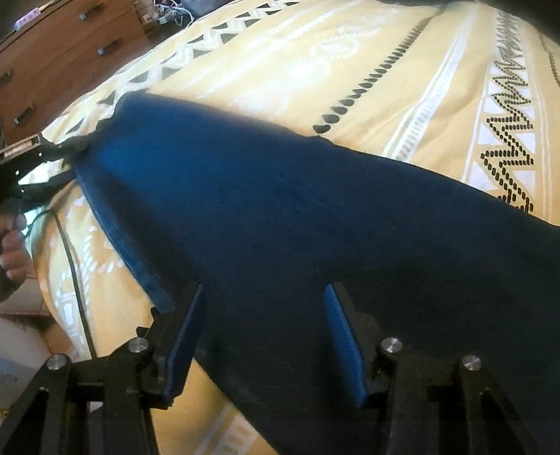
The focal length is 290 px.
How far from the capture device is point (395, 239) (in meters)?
0.185

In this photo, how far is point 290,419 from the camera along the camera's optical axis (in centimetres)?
15.1

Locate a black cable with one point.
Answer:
(70,260)

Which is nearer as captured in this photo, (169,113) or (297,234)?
(297,234)

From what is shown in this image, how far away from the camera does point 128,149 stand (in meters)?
0.301

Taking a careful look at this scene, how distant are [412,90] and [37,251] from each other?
0.512 metres

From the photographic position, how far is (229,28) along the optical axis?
0.512 meters

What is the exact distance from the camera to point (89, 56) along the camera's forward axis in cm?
85.3

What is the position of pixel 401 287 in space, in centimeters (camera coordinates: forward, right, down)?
(16.6, 7.6, 3.8)

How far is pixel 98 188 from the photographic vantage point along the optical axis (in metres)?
0.272

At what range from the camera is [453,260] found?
16.7 cm

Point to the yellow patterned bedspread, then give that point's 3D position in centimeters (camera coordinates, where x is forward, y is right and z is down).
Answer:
(358, 53), at (37.4, 12.6, -26.9)

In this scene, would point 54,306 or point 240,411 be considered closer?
point 240,411

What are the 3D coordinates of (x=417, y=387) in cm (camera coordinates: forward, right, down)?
(6.5, 4.0, 4.5)

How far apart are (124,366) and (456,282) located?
7.27 inches

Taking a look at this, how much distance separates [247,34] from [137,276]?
20.10 inches

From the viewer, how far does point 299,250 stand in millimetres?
197

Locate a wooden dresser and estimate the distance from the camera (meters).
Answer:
(46, 47), 0.672 meters

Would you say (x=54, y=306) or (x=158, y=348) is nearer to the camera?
(x=158, y=348)

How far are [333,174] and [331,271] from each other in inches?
3.30
